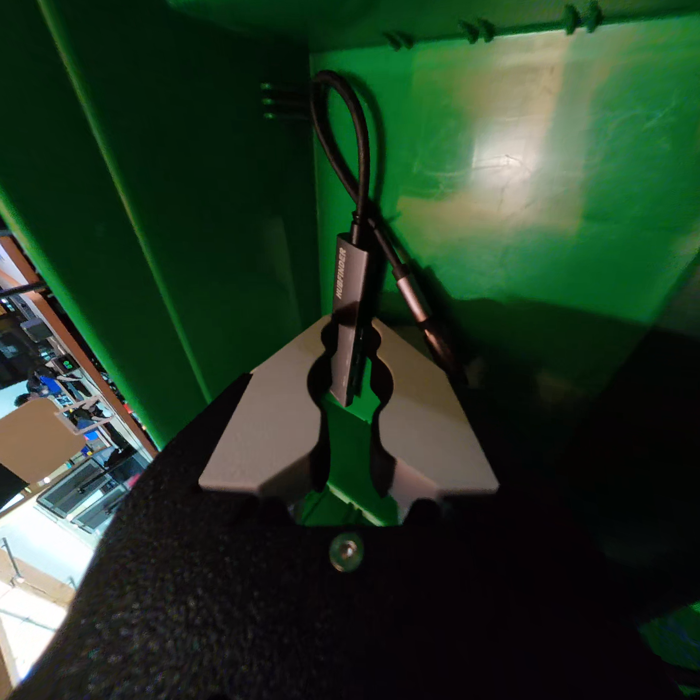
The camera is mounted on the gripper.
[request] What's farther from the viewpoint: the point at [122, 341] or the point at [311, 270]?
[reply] The point at [311, 270] is further away.
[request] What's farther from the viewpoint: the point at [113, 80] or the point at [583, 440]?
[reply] The point at [583, 440] is further away.
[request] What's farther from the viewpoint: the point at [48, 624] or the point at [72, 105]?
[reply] The point at [48, 624] is further away.
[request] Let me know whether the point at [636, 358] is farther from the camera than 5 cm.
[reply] yes
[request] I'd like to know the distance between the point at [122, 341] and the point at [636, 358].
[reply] They're about 16.8 cm apart.
